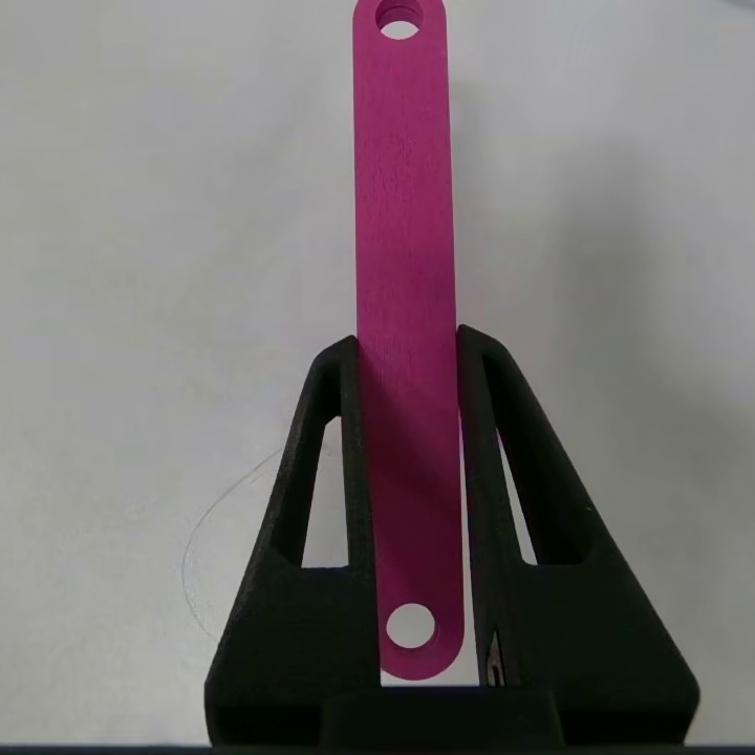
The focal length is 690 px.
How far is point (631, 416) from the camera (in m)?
0.18
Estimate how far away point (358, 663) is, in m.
0.07
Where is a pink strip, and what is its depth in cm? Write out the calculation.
Location: (406, 263)
Edge pixels: (357, 341), (456, 338)
Apparent size = √((456 − 357)² + (341 − 338)²) = 99 px
True size ≈ 1.8 cm
Distance = focal length × true size ÷ apparent size = 690 × 1.8 ÷ 99 = 12.5 cm
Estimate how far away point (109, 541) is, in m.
0.18
